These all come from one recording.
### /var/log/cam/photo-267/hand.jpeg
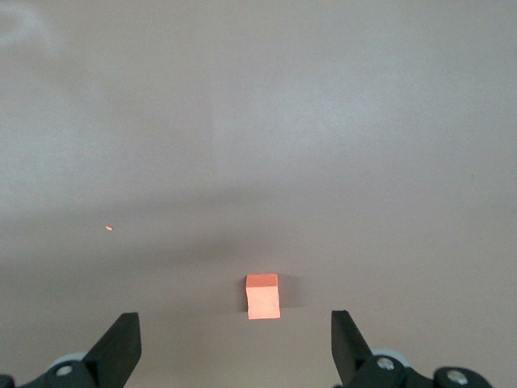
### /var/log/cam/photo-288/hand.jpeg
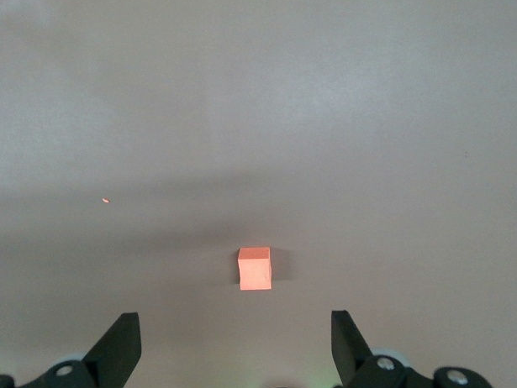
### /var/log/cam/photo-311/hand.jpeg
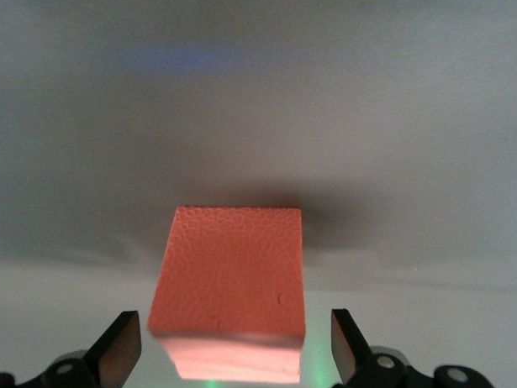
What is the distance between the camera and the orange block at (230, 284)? Close to 127 mm.
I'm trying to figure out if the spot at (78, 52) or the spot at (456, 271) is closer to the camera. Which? The spot at (78, 52) is closer to the camera.
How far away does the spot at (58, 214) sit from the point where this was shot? Around 171 mm.
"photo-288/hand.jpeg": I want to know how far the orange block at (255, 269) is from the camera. The orange block at (255, 269) sits about 603 mm away.
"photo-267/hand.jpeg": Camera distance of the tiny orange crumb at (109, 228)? Somewhere near 647 mm.
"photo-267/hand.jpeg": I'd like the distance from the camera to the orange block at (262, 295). Roughly 586 mm from the viewpoint.
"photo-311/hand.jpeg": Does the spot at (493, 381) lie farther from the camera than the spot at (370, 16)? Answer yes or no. yes
